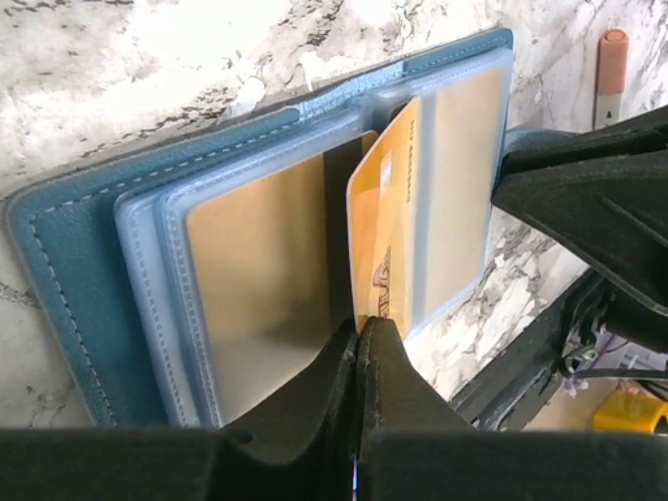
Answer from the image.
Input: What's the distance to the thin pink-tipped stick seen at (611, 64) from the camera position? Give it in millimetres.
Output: It's roughly 260 millimetres from the lens.
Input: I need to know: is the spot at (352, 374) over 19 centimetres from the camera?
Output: no
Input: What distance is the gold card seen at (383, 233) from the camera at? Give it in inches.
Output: Looks like 5.9 inches.
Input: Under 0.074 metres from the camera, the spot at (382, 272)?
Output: no
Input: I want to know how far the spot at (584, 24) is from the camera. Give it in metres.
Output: I'd estimate 0.234 metres.
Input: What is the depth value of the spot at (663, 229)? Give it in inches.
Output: That's 7.4 inches.
